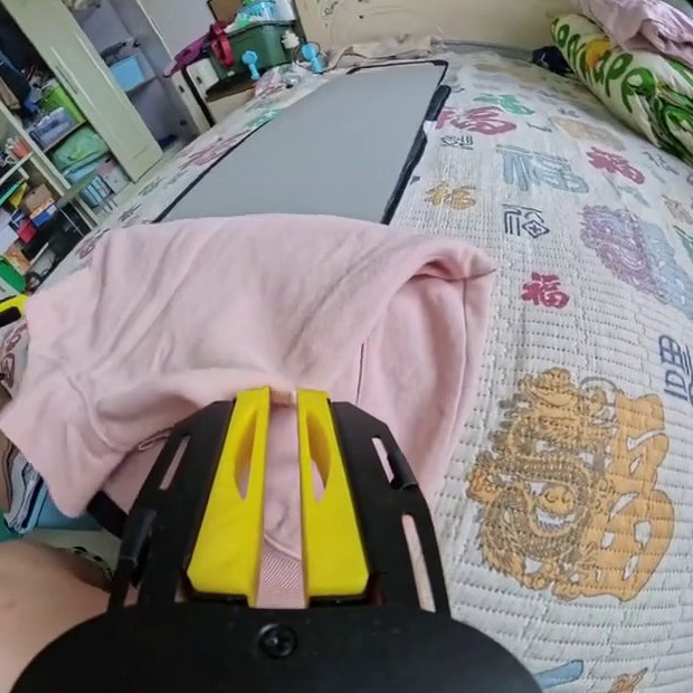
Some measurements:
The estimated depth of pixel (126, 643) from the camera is 0.028 m.
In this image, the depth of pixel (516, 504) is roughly 0.221 m.
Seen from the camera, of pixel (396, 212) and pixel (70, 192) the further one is pixel (70, 192).
